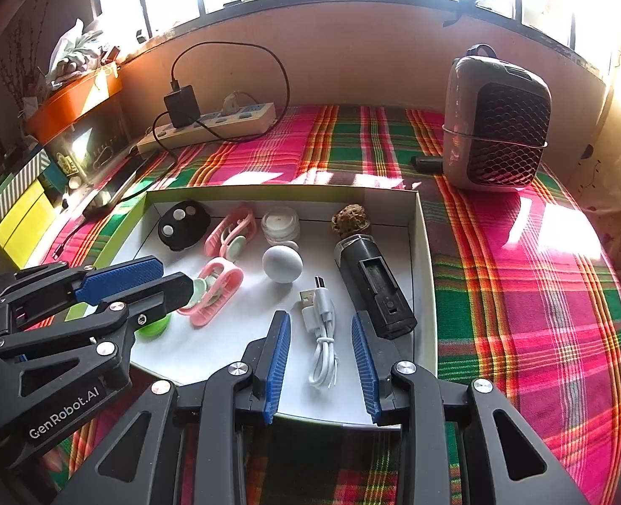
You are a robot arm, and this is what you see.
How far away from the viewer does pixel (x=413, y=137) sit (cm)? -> Approximately 29.9 cm.
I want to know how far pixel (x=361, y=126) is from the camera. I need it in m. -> Approximately 0.327 m.
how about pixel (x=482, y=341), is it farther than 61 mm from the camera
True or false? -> True.
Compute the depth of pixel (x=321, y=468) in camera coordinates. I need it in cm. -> Approximately 9.6 cm.
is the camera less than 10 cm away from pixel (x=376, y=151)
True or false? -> False.
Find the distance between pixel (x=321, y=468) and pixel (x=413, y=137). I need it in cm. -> Approximately 35.5 cm.
